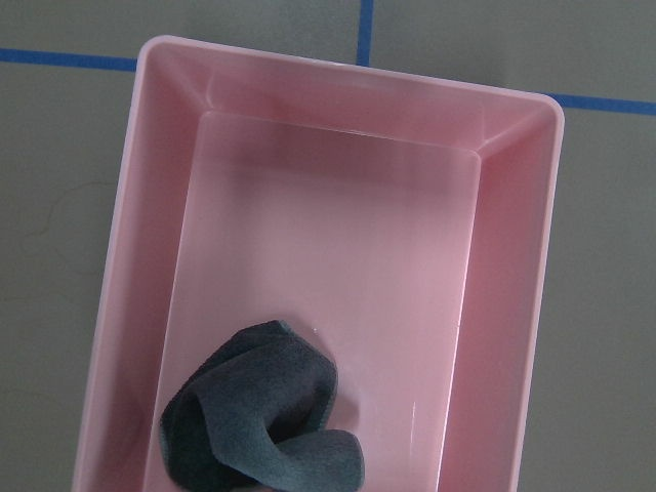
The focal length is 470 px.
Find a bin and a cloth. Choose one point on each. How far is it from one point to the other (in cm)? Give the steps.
Bin: pixel (154, 256), depth ≈ 31.9 cm
Cloth: pixel (261, 420), depth ≈ 27.9 cm
Gap in the image plane ≈ 12.3 cm
Depth gap = 31.9 - 27.9 = 4.0 cm
Distance = sqrt(gap in the image plane^2 + depth gap^2) = sqrt(12.3^2 + 4.0^2) = 12.9 cm
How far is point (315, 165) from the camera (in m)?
0.37
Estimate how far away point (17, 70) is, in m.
0.36
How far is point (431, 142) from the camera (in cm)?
36.8
